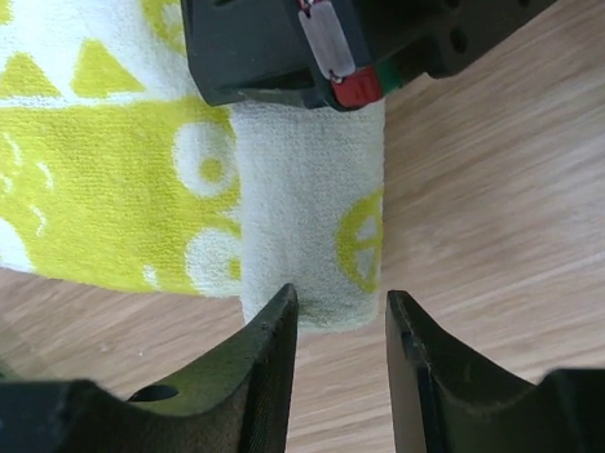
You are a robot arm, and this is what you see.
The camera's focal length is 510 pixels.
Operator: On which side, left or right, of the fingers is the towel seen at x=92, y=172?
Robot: Left for the towel seen at x=92, y=172.
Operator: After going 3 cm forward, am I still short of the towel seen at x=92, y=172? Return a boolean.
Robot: true
